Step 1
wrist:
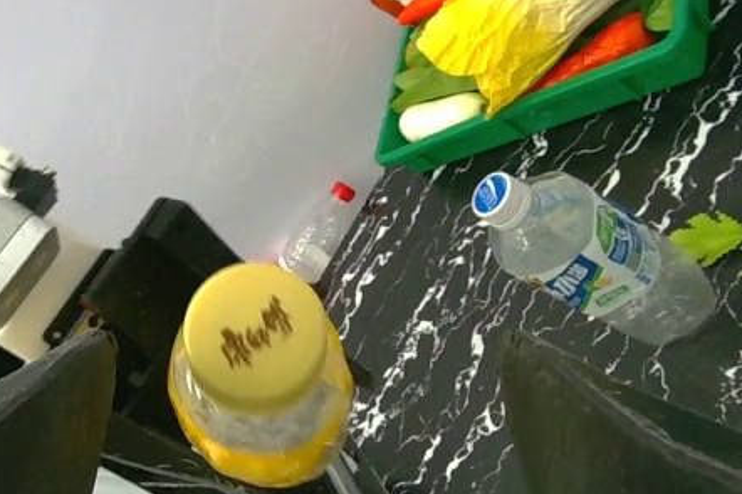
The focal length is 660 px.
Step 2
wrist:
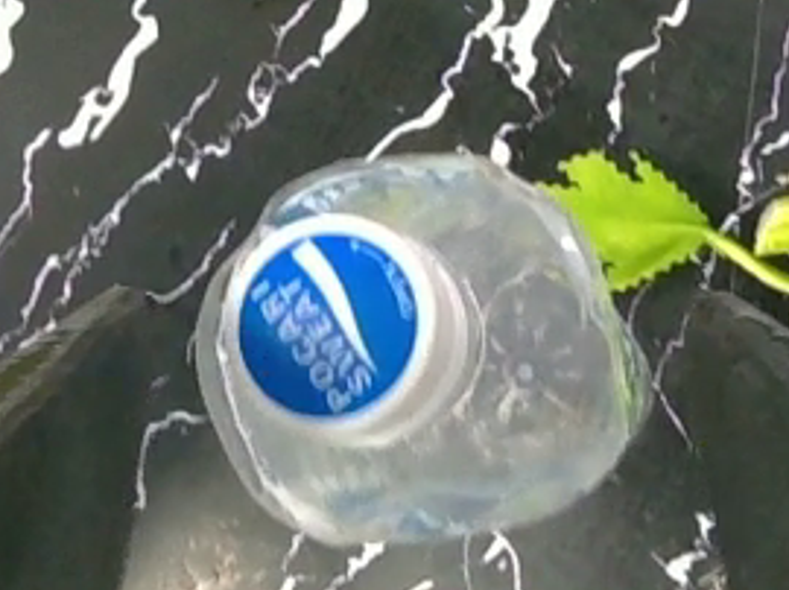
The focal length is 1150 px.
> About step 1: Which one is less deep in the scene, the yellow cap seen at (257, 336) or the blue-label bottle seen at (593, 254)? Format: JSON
{"value": "yellow cap"}
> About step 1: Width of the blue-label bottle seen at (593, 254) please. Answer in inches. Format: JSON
{"value_in": 2.6}
